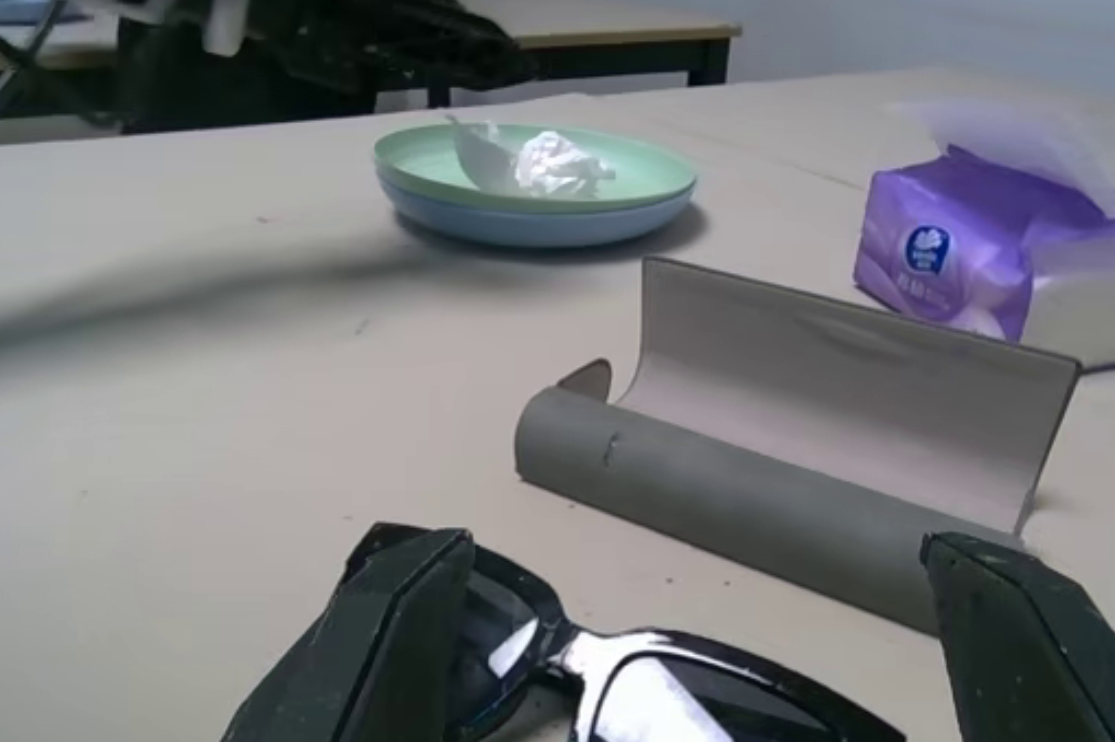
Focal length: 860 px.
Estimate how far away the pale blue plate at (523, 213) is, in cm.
46.7
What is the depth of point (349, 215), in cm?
49.3
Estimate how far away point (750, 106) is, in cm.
84.8
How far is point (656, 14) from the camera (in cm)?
146.4
